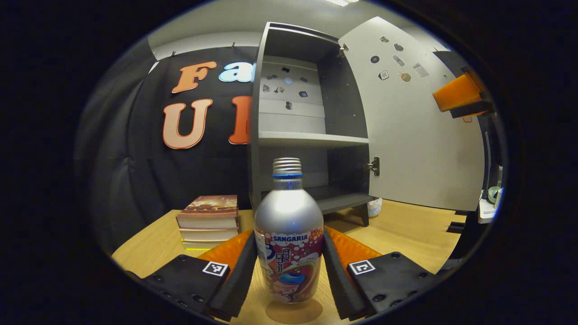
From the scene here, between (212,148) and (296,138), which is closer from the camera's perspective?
(296,138)

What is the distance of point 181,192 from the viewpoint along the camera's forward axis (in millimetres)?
603

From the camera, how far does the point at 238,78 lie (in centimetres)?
70.2

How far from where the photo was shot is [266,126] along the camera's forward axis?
565 millimetres

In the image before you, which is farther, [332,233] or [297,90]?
[297,90]

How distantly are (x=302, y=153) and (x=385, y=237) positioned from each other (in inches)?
19.43

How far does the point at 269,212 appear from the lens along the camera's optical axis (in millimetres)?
104

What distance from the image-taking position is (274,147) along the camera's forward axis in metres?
0.526

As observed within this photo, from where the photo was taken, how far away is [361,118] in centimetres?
41.9

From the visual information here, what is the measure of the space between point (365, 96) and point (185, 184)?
2.955 ft

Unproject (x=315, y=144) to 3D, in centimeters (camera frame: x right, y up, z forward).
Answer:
(8.6, 6.9, 43.5)

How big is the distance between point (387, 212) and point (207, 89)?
3.899ft

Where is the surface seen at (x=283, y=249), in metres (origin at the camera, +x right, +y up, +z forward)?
(-0.003, -0.075, 0.093)

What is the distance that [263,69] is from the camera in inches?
22.50

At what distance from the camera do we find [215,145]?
0.659 meters

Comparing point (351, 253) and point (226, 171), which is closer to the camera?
point (351, 253)

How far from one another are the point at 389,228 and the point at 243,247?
1.699 ft

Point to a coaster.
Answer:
(294, 311)
